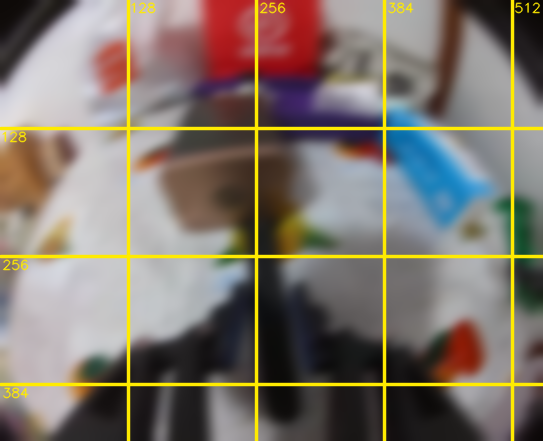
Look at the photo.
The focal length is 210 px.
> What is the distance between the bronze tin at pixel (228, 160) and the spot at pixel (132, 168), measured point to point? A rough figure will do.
18 centimeters
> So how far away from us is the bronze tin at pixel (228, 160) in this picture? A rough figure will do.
11 centimeters
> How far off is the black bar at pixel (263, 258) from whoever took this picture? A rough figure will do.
14 centimeters
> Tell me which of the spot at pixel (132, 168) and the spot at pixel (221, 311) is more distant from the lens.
the spot at pixel (132, 168)
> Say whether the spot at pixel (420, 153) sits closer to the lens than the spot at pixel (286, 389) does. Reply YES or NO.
NO
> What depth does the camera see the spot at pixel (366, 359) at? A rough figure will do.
6 centimeters
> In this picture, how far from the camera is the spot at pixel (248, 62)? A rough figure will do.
31 centimeters
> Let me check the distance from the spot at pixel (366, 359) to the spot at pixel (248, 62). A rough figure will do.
47 centimeters
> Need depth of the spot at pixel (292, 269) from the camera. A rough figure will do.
14 centimeters
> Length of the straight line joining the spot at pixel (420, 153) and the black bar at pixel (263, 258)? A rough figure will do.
20 centimeters
